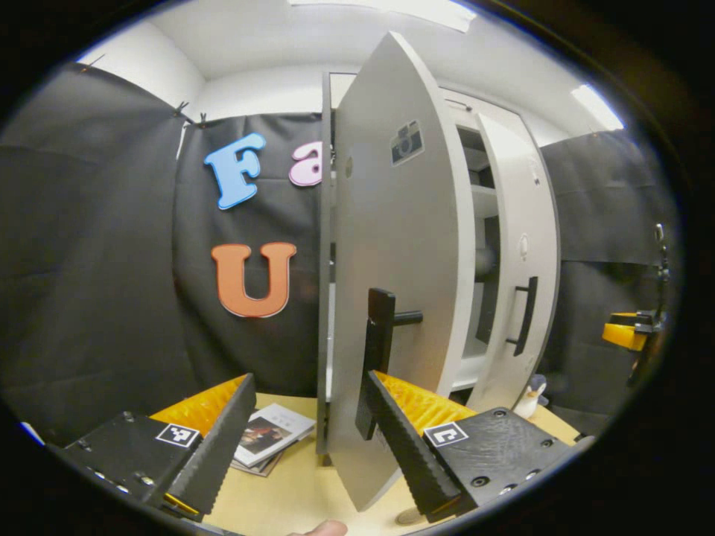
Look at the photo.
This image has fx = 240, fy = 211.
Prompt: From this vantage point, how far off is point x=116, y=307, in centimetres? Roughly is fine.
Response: About 40cm.

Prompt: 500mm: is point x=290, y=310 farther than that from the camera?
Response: Yes.

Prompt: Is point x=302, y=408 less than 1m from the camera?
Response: Yes.

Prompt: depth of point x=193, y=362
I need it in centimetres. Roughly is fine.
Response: About 76cm.

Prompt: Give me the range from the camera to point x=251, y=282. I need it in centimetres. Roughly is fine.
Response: About 82cm.

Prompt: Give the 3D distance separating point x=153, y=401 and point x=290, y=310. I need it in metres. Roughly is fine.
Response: About 0.67m.

